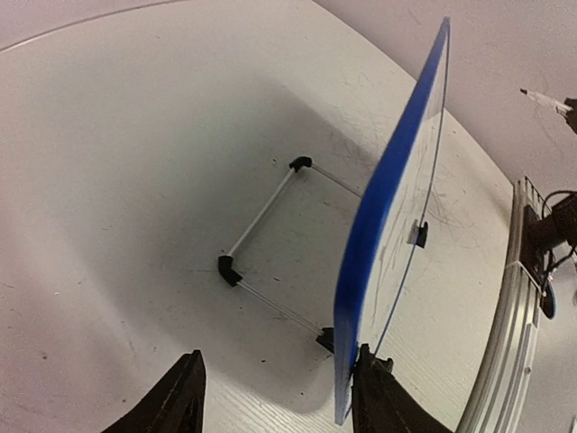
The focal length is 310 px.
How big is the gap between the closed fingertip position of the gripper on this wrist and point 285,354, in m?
0.143

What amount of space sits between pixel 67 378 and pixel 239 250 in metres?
0.172

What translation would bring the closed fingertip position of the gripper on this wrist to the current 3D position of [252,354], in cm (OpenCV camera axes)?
(-2.1, 5.6, 12.1)

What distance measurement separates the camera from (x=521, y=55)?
1.451 ft

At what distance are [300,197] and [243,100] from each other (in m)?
0.141

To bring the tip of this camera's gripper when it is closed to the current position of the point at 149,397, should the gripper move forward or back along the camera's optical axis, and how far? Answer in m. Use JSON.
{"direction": "back", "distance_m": 0.030}

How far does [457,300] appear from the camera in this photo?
32.1 cm

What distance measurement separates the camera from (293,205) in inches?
11.76

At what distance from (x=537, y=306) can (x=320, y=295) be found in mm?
419

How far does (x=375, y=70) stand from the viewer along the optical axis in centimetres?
53.9

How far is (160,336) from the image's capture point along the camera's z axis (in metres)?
0.197

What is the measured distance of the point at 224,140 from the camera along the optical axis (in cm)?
30.8

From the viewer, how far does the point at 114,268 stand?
8.14 inches

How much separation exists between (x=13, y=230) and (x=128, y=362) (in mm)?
143

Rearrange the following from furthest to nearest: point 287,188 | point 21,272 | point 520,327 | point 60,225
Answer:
point 520,327 > point 287,188 > point 60,225 > point 21,272

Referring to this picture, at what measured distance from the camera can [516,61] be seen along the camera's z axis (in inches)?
17.99

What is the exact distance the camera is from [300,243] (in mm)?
280

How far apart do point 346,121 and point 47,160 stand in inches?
14.30

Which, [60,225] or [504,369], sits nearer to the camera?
[60,225]

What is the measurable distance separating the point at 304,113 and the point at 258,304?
9.82 inches

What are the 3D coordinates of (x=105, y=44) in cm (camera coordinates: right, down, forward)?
(-23.1, -21.9, 32.0)

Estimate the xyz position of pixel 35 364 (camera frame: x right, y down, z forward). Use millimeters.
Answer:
(-171, 108, 148)

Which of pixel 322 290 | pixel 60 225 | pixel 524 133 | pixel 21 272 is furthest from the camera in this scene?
pixel 524 133

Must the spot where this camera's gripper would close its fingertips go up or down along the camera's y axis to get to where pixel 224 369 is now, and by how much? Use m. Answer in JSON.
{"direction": "down", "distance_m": 0.064}

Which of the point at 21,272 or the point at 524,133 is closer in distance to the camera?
the point at 21,272

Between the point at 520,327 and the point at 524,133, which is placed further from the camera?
the point at 524,133

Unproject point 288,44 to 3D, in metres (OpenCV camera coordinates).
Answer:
(0.014, -0.278, 0.464)
